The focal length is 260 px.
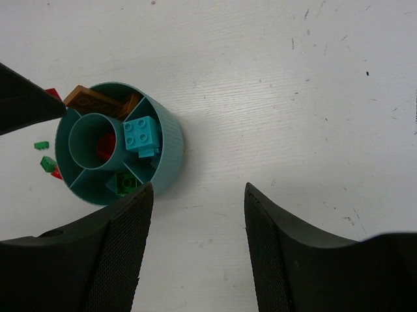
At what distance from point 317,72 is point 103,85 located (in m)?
0.276

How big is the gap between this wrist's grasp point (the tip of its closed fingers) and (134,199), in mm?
44

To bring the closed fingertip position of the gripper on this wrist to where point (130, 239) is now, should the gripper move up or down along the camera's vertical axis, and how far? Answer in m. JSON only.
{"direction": "down", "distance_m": 0.017}

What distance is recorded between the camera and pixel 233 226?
354 mm

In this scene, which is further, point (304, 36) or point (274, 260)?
point (304, 36)

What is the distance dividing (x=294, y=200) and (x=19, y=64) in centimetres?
53.0

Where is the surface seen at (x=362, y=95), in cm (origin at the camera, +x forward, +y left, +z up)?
(32.2, -19.7, 8.3)

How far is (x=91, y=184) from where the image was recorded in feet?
1.102

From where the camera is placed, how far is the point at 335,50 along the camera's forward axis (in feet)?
1.093

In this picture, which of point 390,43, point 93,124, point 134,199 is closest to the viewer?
point 134,199

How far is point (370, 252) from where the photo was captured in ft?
0.124

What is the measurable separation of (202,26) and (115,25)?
0.496 feet

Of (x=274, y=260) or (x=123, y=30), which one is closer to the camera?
(x=274, y=260)

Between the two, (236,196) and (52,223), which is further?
(52,223)

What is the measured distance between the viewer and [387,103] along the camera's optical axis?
31.5cm

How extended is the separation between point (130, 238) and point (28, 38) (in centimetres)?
52.8

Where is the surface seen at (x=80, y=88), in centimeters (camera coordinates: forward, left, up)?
(29.1, 14.8, 8.2)

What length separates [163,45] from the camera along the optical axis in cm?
39.4

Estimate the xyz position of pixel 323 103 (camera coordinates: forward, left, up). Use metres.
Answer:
(0.333, -0.152, 0.074)

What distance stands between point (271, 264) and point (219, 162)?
282mm

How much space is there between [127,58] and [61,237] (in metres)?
0.396

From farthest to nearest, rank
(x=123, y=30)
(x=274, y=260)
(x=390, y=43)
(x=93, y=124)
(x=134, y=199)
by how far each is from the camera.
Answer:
1. (x=123, y=30)
2. (x=390, y=43)
3. (x=93, y=124)
4. (x=134, y=199)
5. (x=274, y=260)

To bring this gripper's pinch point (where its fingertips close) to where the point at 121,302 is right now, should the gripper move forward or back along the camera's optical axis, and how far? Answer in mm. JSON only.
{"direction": "back", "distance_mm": 52}

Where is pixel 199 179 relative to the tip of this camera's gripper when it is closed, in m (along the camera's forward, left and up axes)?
(0.220, 0.008, -0.011)

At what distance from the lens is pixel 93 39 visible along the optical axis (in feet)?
1.397

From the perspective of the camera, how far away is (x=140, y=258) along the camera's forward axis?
0.393 ft

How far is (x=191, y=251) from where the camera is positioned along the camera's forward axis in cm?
36.7
